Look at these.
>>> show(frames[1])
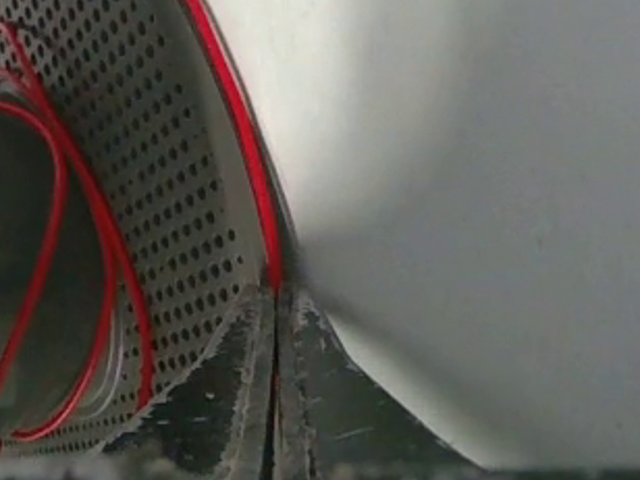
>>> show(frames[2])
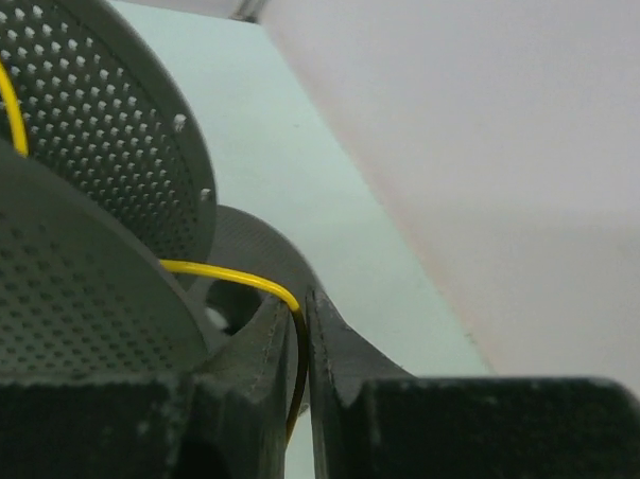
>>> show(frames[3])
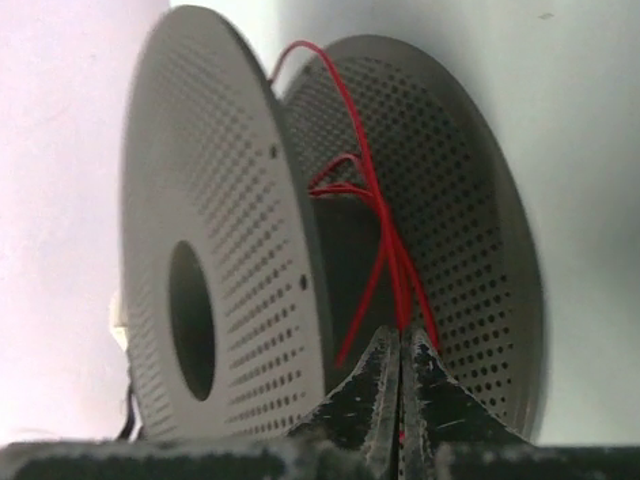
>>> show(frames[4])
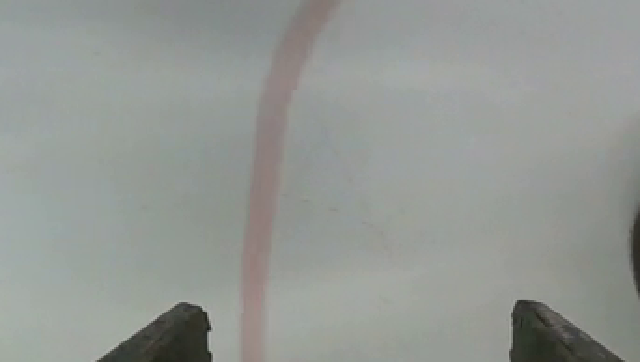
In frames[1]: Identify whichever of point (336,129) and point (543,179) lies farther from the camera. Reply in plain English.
Point (336,129) is more distant.
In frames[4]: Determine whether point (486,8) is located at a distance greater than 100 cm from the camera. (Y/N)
N
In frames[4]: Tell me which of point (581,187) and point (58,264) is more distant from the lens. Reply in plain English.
Point (581,187) lies farther out.
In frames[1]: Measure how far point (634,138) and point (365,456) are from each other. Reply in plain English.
That's roughly 4 cm.
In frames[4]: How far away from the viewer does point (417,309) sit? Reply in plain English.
40 cm, roughly.
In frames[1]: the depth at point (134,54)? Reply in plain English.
I'd say 17 cm.
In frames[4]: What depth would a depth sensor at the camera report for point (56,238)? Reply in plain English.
38 cm, roughly.
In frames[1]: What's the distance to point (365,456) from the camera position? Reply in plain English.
8 cm.
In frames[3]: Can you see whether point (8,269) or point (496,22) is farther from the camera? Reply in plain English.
point (8,269)
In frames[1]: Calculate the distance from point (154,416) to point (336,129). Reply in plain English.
Looks like 5 cm.
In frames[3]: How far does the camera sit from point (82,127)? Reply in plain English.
Looks like 67 cm.
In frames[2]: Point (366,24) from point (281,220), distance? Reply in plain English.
Approximately 36 cm.
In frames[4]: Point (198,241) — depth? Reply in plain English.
Close to 39 cm.
